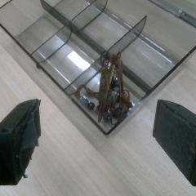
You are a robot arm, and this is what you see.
Tell me the distance from the viewpoint to pixel (61,17). Measure in centimeters.
23.3
how far away is pixel (79,180) from pixel (114,168)
Measure in centimeters.
3.5
Looking at this photo, what's the depth of pixel (13,10)? Measure in centimeters.
24.8
Determine whether pixel (5,114) or pixel (79,180) is closer to the camera.
pixel (79,180)
Give me the depth of pixel (114,168). Measure in centimeters.
16.9
If you stretched a string from pixel (13,10) straight to pixel (147,98), how long would it be? Measure in centimeters.
22.5
For this image, determine the depth of pixel (147,98). Measure in centimeters.
19.0
please estimate depth for pixel (83,163)
Measure in centimeters.
17.3
